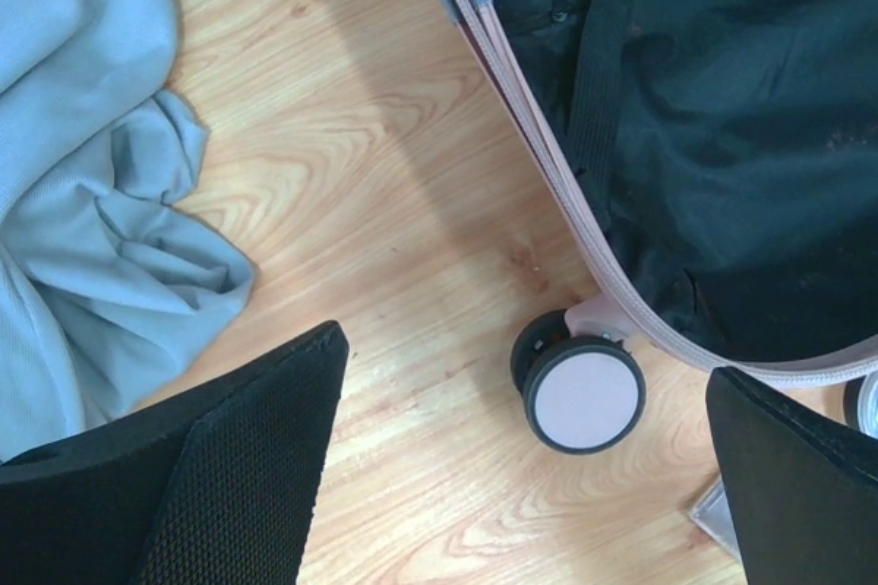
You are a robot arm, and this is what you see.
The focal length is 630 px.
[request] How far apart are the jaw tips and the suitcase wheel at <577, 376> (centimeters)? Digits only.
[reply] 12.5
